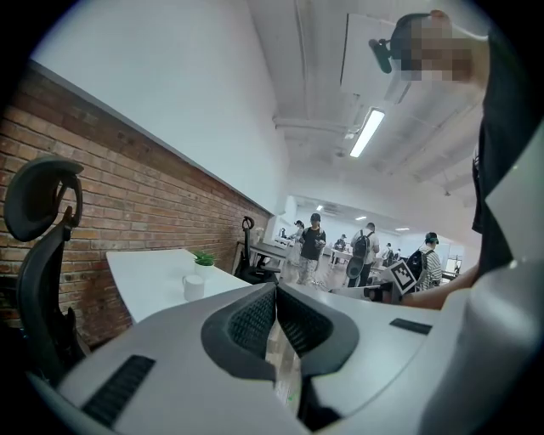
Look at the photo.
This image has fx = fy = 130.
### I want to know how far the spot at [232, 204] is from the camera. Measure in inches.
I'd say 65.7 in.

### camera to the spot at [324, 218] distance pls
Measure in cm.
It's roughly 480.3 cm from the lens.

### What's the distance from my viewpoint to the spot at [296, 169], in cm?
Its depth is about 346.2 cm.

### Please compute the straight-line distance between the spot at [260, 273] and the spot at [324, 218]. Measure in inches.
Somewhere around 154.6 in.

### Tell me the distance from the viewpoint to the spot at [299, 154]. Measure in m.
3.174 m.

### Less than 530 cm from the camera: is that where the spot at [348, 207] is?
yes

